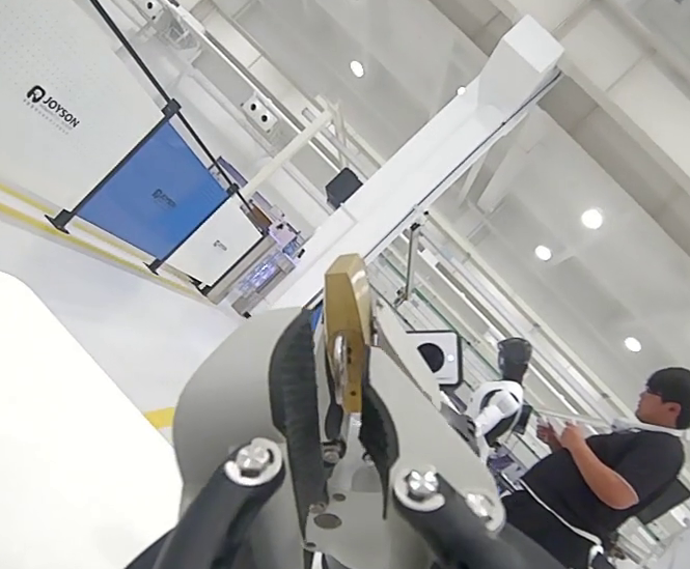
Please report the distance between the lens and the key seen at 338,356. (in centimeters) 14.5 centimeters
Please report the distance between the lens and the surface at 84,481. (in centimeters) 44.6 centimeters
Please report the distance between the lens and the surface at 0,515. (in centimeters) 34.2 centimeters
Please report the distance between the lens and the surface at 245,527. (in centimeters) 8.8 centimeters
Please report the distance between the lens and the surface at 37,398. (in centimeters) 49.4 centimeters
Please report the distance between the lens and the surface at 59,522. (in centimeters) 38.1 centimeters
